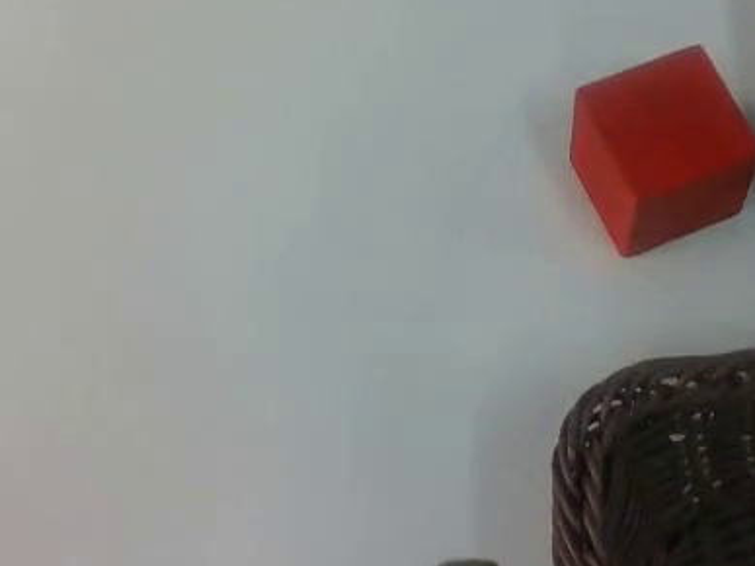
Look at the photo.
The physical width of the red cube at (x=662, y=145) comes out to 6.6 centimetres.
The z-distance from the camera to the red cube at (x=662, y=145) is 40.9 centimetres.
